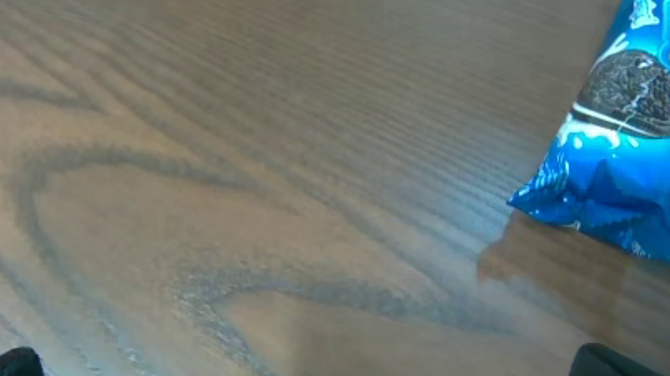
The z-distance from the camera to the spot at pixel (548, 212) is 195 mm.
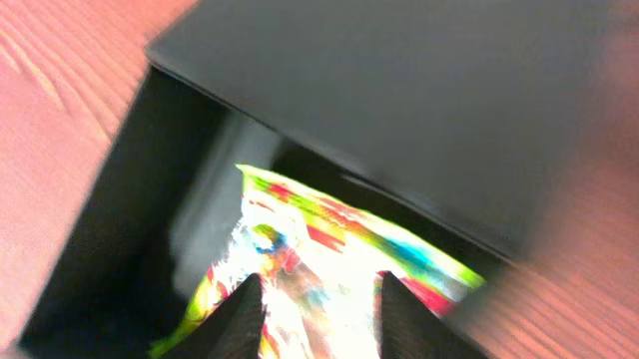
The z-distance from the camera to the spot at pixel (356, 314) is 192 mm.
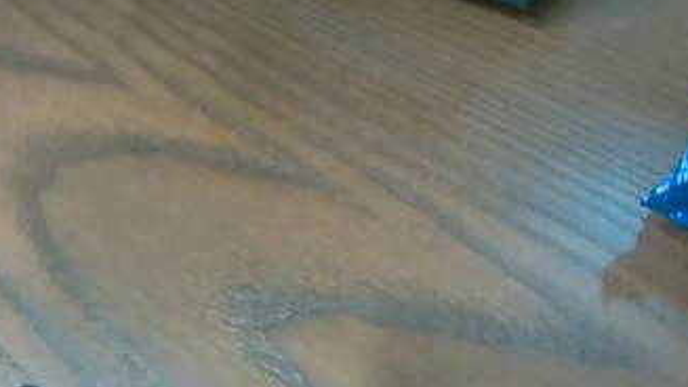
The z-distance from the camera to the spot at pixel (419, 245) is 208 mm.
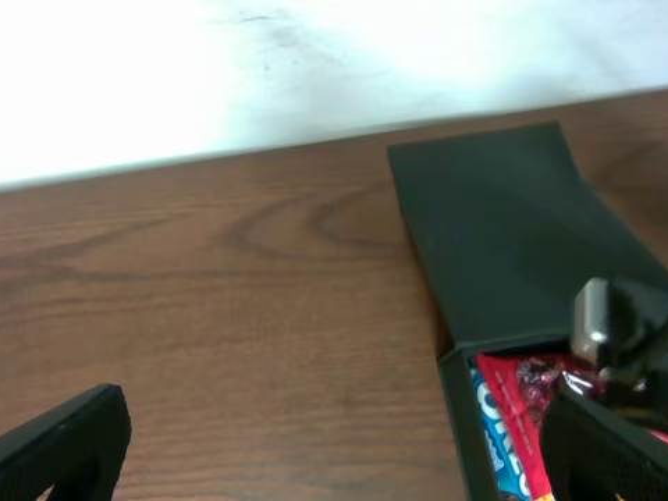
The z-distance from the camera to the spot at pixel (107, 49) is 407 mm.
